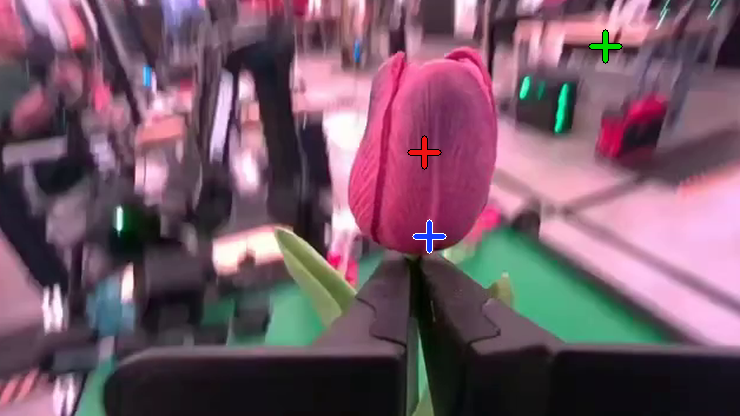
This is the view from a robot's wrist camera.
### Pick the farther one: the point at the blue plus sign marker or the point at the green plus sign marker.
The point at the green plus sign marker.

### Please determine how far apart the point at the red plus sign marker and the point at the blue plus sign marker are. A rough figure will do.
0.02m.

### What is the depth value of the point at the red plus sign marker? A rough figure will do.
0.09m.

